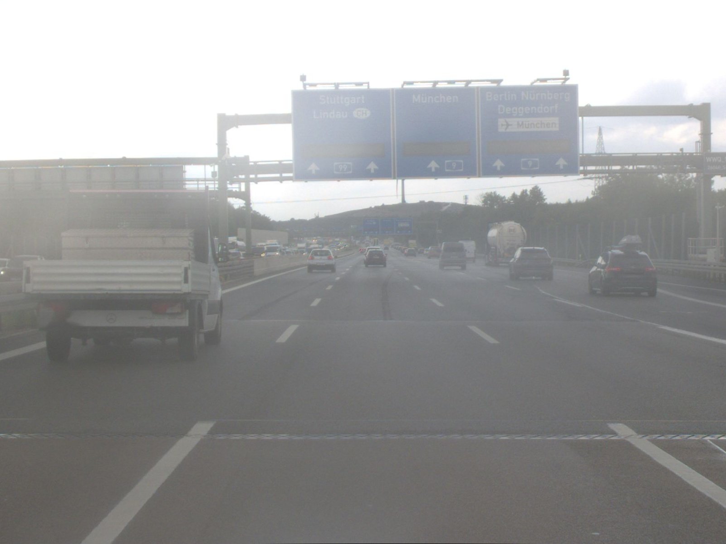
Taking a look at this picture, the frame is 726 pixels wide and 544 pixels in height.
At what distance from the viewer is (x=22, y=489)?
382 inches

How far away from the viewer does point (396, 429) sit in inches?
504

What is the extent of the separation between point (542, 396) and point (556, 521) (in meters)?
7.15

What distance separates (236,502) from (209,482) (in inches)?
32.9

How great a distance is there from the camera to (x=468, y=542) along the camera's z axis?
7.77 meters

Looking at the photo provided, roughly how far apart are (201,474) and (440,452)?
1.94 meters

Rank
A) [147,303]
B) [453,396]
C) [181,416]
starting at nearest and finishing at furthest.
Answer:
[181,416] → [453,396] → [147,303]

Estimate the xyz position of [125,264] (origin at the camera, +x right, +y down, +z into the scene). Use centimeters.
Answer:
(-273, -8, 1790)

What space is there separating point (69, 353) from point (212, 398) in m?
3.79

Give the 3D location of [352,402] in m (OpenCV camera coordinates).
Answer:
(-0.10, 1.24, 14.76)

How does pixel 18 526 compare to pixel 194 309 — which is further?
pixel 194 309

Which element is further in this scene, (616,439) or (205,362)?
(205,362)

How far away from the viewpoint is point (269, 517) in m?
8.55

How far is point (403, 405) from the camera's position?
570 inches

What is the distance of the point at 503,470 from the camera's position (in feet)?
34.1

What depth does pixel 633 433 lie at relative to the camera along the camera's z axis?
12.4m

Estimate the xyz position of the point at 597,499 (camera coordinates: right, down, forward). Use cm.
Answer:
(137, 132, 906)

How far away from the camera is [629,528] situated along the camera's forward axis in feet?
27.1

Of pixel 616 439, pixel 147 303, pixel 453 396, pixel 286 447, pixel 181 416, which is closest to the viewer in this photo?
pixel 286 447

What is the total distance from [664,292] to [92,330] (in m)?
33.3

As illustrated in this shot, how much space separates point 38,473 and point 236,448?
1814 mm

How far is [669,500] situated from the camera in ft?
30.4

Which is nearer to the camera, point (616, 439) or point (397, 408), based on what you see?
point (616, 439)
